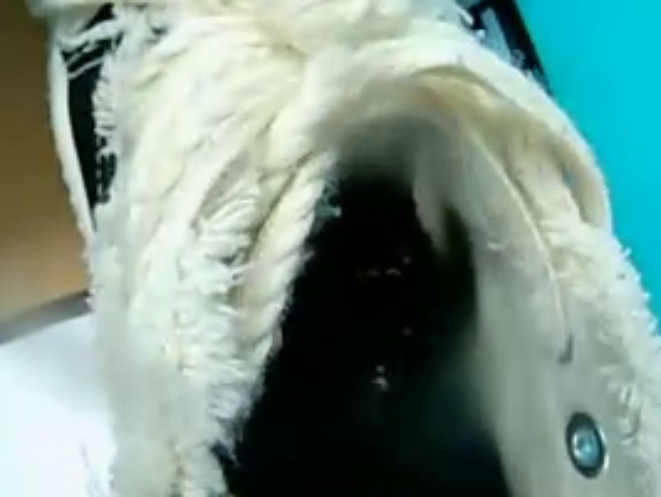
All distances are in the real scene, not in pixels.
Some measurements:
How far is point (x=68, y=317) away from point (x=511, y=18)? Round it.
15 centimetres.
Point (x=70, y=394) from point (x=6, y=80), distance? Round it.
9 centimetres.
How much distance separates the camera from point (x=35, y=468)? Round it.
12 centimetres.
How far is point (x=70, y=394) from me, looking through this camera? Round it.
12 centimetres.
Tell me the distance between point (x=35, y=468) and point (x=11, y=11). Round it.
13 centimetres.
